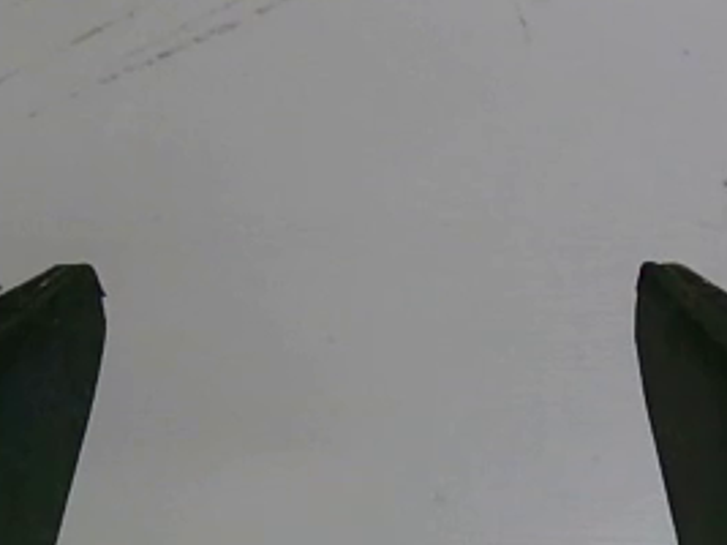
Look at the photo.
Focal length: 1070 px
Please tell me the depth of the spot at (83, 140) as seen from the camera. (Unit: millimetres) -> 488mm
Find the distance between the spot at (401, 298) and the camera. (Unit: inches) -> 17.6in
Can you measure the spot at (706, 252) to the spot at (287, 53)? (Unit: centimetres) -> 21.5cm
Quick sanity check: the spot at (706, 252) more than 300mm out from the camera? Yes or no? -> yes
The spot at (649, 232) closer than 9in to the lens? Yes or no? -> no
